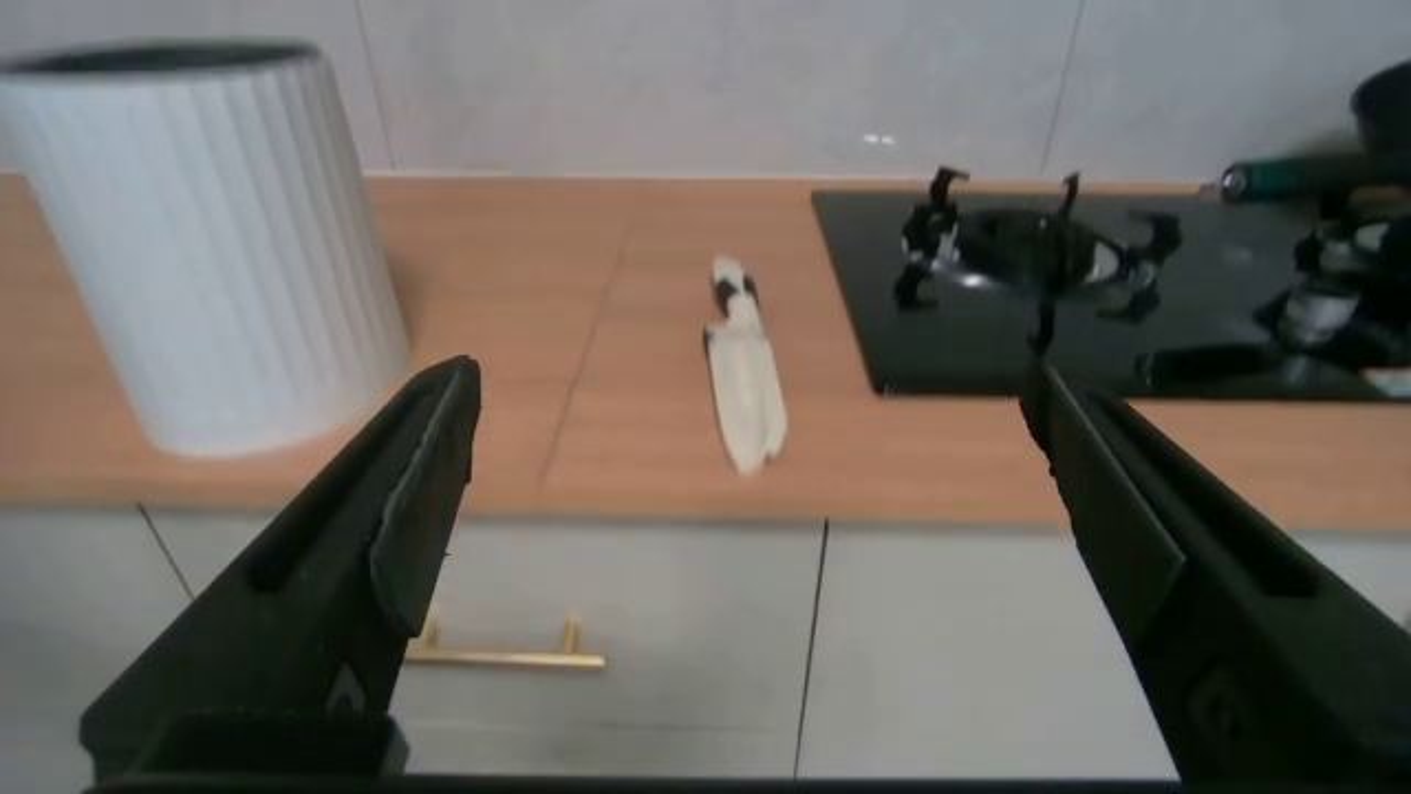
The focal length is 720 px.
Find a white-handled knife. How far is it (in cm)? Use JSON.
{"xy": [752, 415], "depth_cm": 39.8}
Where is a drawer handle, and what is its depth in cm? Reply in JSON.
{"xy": [541, 660], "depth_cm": 46.5}
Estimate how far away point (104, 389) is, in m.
0.435
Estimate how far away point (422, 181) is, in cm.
80.3
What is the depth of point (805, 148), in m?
0.867
